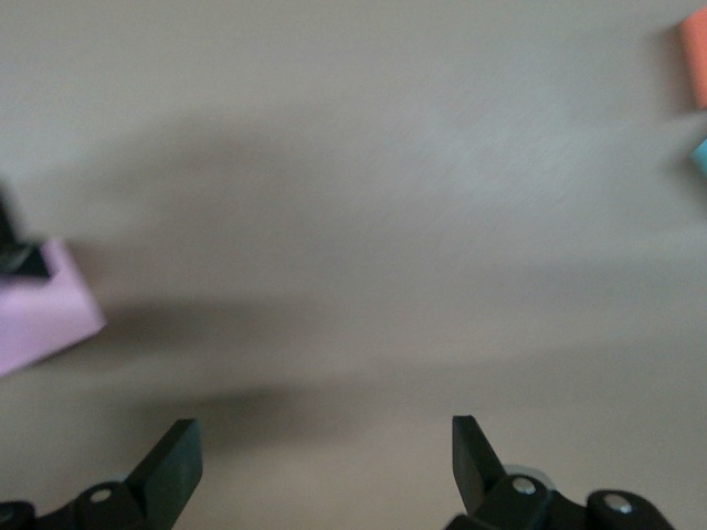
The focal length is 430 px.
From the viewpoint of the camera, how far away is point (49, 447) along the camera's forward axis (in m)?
0.280

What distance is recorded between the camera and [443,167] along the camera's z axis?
284 millimetres

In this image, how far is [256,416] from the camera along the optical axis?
0.943ft

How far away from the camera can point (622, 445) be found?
1.009ft

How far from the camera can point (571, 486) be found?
30.7 centimetres

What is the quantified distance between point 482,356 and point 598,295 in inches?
3.64

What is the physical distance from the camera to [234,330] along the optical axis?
28.3 cm

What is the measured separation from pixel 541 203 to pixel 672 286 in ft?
0.374

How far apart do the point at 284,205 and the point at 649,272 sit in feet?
0.847

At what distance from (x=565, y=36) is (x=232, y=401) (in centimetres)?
33.0

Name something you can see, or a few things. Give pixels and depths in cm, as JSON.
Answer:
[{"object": "pink block", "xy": [39, 309], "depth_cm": 27.3}]

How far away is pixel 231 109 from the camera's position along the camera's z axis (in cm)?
27.3

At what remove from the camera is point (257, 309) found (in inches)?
11.13

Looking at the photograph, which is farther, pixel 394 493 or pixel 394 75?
pixel 394 493

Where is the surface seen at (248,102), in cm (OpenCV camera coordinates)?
(-6.9, -10.6, 27.3)

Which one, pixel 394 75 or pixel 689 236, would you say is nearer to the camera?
pixel 394 75

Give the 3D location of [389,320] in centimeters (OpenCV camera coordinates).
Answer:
(2.2, 3.6, 28.9)
